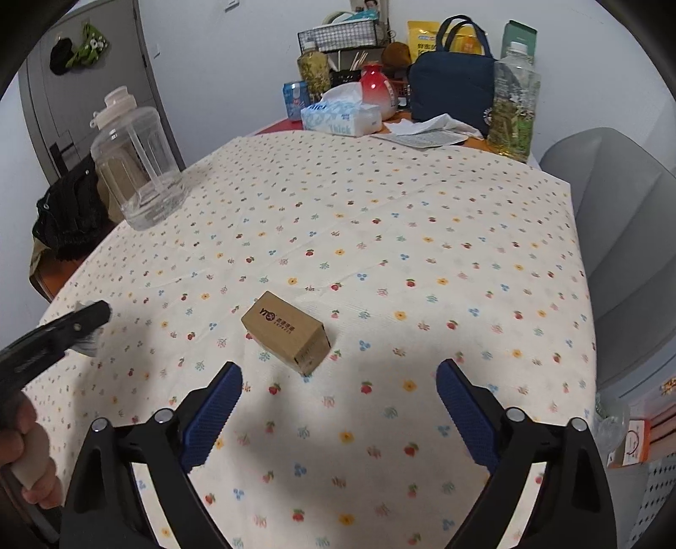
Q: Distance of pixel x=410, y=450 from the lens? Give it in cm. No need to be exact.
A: Approximately 12 cm.
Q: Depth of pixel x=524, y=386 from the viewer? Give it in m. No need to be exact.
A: Approximately 0.13 m.
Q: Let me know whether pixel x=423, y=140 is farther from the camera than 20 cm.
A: Yes.
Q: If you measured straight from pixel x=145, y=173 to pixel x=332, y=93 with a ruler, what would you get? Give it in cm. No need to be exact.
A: Approximately 36 cm.
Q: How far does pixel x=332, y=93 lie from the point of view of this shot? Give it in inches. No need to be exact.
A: Approximately 15 in.
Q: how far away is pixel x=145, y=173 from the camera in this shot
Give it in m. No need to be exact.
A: Approximately 0.27 m.
